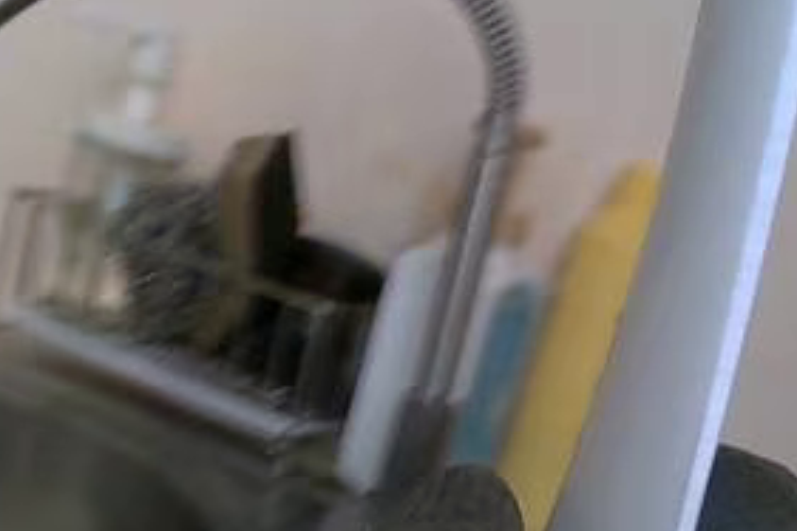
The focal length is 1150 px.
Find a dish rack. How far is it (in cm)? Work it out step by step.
Position in the image: (273, 381)
Edges: (148, 389), (197, 253)
Span in pixels = √((197 - 148)² + (389 - 253)²) = 145 px
Actual span ≈ 6.8 cm
Depth = focal length × actual span / span in pixels = 1150 × 6.8 / 145 = 53.9 cm
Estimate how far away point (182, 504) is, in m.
0.480
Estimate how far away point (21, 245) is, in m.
0.643
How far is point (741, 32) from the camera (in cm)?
7.5
